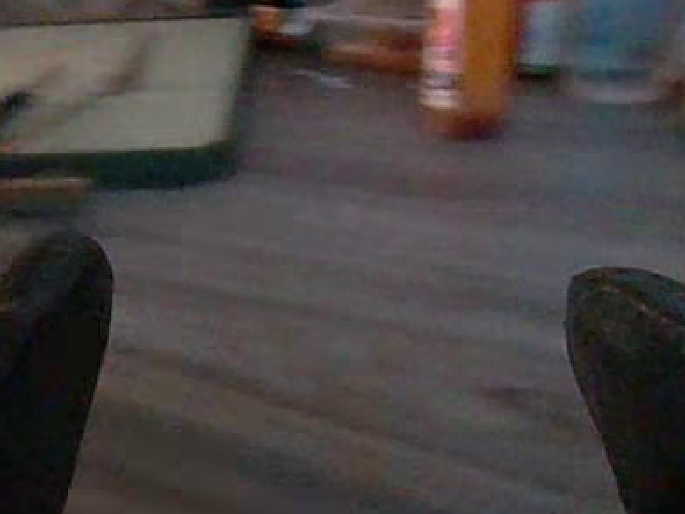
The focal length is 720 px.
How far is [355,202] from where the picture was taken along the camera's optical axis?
38.0 centimetres

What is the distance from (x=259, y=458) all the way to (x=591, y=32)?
42.4cm

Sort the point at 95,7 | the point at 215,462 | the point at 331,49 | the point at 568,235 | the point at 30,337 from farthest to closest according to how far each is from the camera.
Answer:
the point at 95,7
the point at 331,49
the point at 568,235
the point at 215,462
the point at 30,337

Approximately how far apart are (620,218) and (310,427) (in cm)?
20.5

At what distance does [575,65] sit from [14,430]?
1.737 feet

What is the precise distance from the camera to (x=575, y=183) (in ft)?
1.296

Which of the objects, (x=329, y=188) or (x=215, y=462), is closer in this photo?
(x=215, y=462)

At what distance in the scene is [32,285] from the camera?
78mm

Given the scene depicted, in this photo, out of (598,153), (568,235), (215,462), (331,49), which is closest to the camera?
(215,462)

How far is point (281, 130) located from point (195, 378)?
0.253m

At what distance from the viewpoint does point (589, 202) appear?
1.226ft

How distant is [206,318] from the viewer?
0.292 meters

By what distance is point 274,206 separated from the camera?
0.380 meters

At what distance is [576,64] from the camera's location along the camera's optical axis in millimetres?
529

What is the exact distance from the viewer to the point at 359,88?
552mm

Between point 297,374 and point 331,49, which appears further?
point 331,49

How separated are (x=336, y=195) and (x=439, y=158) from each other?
77 millimetres

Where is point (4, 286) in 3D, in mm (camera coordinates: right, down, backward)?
(-38, 3, -77)

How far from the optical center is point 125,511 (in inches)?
8.32

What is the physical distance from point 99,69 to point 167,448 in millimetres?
400

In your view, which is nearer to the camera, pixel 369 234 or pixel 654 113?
pixel 369 234

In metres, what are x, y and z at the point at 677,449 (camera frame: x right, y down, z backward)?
(0.035, 0.020, -0.078)

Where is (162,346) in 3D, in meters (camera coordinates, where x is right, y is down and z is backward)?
(-0.070, 0.035, -0.276)
